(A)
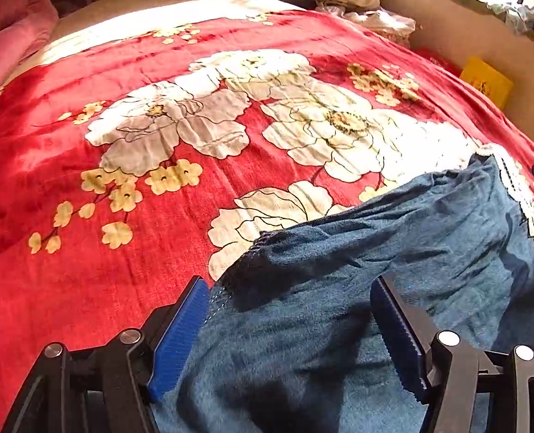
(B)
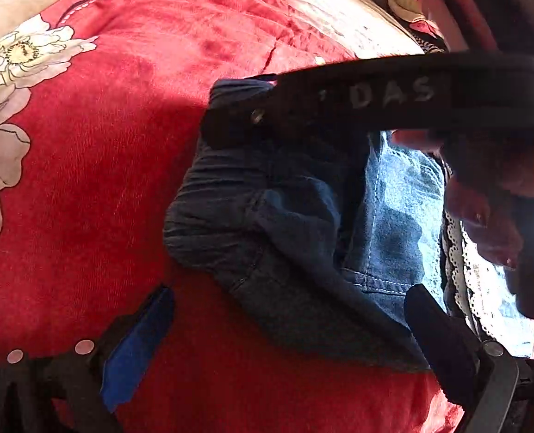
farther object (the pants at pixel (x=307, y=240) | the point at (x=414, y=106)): The pants at pixel (x=307, y=240).
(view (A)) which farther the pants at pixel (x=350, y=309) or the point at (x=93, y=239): The point at (x=93, y=239).
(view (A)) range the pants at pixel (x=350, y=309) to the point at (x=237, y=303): 5.2 cm.
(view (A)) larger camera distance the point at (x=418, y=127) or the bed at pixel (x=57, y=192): The point at (x=418, y=127).
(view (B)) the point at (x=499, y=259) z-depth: 9.5 cm.
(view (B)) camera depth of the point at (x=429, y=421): 13.8 cm.
